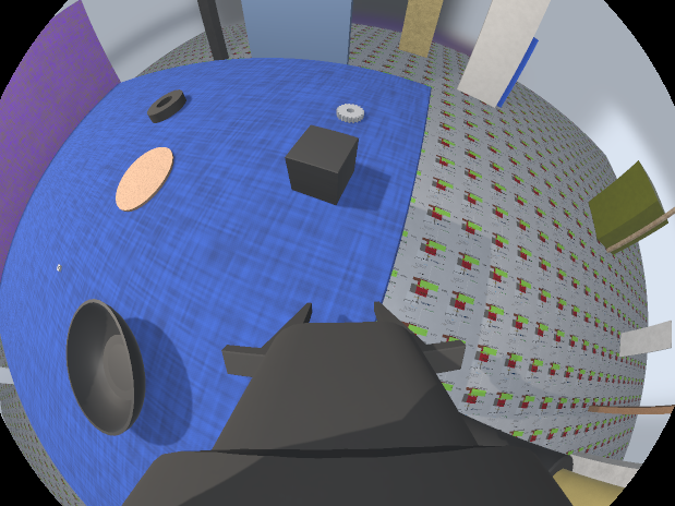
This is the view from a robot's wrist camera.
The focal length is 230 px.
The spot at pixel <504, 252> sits 108 cm from the camera.
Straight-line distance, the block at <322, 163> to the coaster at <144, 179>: 23 cm.
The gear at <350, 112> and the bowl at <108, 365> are 39 cm apart.
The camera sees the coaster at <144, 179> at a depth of 21 cm.
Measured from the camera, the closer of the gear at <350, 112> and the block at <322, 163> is the block.
